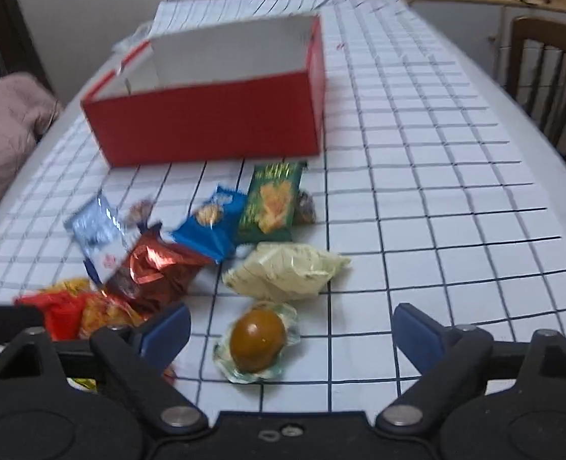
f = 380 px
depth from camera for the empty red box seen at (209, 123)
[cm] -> 39.2 cm
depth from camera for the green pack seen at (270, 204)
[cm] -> 31.7 cm
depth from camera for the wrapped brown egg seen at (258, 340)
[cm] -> 24.7 cm
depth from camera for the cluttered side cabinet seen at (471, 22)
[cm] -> 81.7 cm
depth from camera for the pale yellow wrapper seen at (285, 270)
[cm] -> 26.2 cm
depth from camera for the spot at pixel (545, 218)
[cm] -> 30.3 cm
